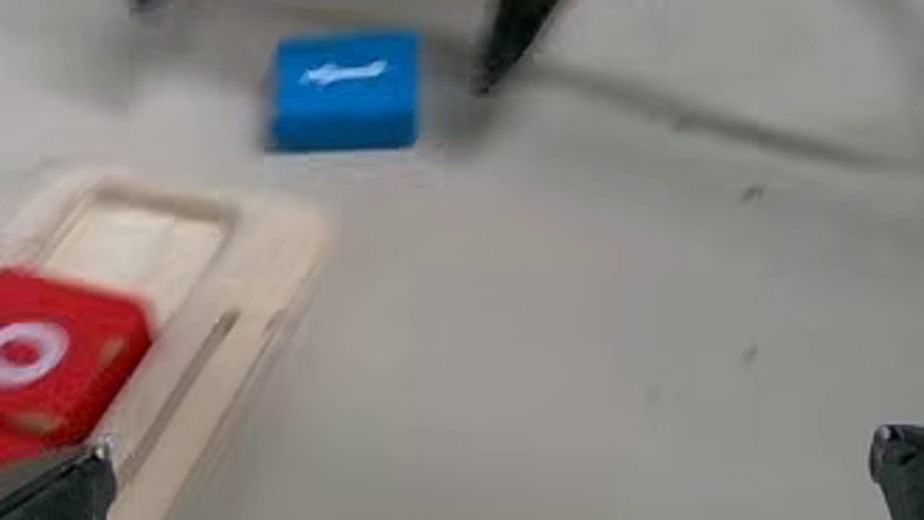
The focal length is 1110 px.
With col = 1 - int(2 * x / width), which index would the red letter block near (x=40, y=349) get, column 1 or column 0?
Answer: column 1
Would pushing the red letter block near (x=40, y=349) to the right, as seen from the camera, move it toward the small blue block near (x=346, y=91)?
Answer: yes
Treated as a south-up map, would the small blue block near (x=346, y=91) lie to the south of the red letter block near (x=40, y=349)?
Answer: yes
